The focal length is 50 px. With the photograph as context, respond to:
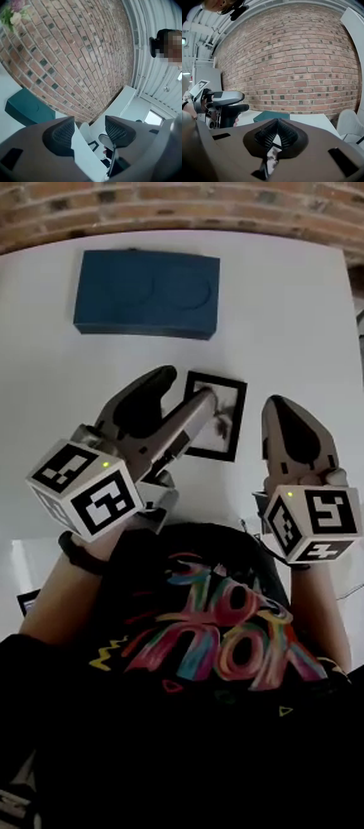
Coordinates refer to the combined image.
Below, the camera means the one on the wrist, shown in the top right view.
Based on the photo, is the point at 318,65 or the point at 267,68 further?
the point at 267,68

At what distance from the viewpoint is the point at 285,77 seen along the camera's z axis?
1.582 ft

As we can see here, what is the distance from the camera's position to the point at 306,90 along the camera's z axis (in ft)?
1.410

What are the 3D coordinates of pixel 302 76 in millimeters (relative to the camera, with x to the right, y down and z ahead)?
(261, -135, 425)

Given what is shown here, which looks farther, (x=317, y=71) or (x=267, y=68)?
(x=267, y=68)

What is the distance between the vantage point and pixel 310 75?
399 mm

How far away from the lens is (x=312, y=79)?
396 millimetres

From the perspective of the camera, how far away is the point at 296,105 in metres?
0.484

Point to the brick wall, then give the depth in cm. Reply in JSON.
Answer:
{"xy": [305, 53], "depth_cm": 37.9}

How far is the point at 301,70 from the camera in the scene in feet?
1.379

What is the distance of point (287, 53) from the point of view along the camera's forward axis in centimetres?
43.7

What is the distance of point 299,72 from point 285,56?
20.4cm

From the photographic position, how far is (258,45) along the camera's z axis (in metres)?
0.528

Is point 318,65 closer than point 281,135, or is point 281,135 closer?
point 281,135

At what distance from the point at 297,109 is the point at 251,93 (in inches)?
22.28

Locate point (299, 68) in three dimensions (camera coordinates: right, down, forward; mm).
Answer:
(236, -203, 423)

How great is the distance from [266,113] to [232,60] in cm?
100.9

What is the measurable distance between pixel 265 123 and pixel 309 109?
522 mm
